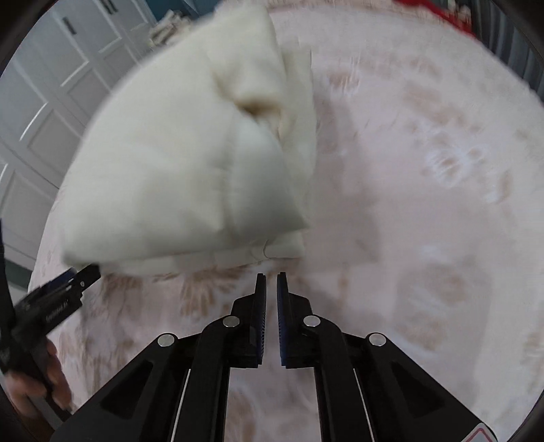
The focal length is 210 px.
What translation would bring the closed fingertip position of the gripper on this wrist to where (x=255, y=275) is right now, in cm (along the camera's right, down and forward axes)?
(-1.5, -0.1, 2.7)

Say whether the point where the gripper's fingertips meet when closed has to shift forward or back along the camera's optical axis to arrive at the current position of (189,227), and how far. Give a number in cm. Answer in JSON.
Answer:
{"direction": "back", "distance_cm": 5.0}

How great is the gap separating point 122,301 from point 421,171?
0.33 meters

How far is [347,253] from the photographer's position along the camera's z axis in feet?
0.48

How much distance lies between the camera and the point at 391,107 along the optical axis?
195mm

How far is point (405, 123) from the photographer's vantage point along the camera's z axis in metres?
0.18

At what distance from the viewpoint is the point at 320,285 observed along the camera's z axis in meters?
0.14

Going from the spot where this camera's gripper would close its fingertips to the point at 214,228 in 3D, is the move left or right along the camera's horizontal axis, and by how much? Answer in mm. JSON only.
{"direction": "left", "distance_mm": 24}

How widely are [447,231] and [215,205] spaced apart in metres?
0.17

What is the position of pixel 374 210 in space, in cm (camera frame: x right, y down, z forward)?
(8.0, -1.4, 15.4)

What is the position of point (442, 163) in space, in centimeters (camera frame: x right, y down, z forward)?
(16.9, -6.5, 15.3)

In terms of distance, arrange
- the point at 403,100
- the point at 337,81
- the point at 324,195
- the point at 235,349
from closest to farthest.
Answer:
the point at 235,349 < the point at 324,195 < the point at 403,100 < the point at 337,81

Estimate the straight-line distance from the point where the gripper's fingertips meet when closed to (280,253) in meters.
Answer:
0.03

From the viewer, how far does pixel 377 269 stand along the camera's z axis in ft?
0.45

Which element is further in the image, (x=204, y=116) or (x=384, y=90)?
(x=384, y=90)

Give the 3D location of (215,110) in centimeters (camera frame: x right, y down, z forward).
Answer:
(-2.4, -4.8, 7.5)

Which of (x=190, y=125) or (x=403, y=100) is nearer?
(x=190, y=125)

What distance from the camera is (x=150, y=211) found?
7.3 cm

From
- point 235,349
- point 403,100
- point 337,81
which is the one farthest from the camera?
point 337,81

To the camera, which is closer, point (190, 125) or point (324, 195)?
point (190, 125)

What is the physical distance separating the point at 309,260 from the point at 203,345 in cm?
10.5

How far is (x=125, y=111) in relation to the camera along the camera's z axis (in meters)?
0.07

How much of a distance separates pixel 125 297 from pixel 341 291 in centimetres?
20.9

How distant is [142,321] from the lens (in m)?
0.16

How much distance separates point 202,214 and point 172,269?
0.386ft

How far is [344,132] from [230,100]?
0.15 m

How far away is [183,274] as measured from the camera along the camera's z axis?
0.558 ft
